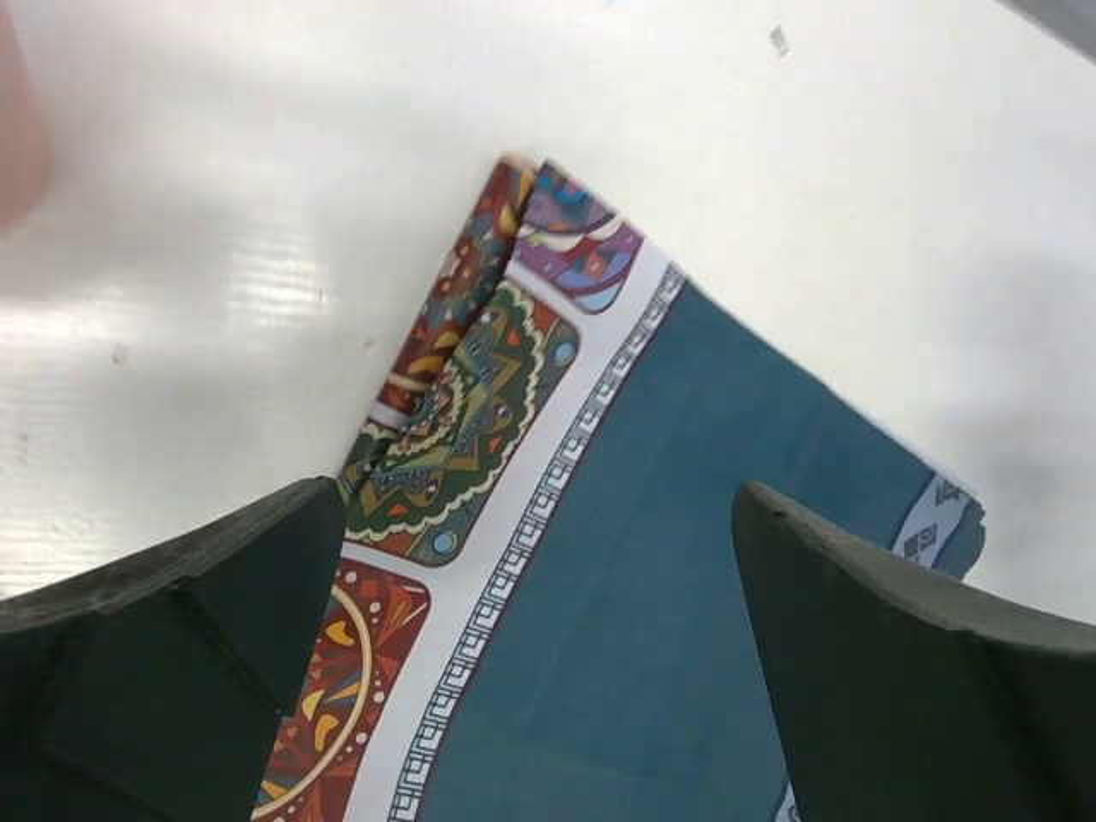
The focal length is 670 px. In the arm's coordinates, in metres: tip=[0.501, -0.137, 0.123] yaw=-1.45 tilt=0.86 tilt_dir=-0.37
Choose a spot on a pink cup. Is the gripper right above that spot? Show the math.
Pink cup: pixel (28, 154)
Spot straight below the gripper: (407, 418)
Offset right in the picture ≈ -0.100 m
Offset up in the picture ≈ 0.079 m
Picture right, in the arm's axes = (cos(yaw), sin(yaw)) = (cos(-1.45), sin(-1.45)) = (0.121, -0.993)
Picture up, in the arm's axes = (-sin(yaw), cos(yaw)) = (0.993, 0.121)
Move = offset right · picture right + offset up · picture up = -0.100 · (0.121, -0.993) + 0.079 · (0.993, 0.121) = (0.066, 0.109) m
Goal = tip + move = (0.501, -0.137) + (0.066, 0.109) = (0.567, -0.028) m
Distance to move = √(0.066² + 0.109²) = 0.127 m
Lined up (within 0.02 m)? 0.127 ≥ 0.02, so no
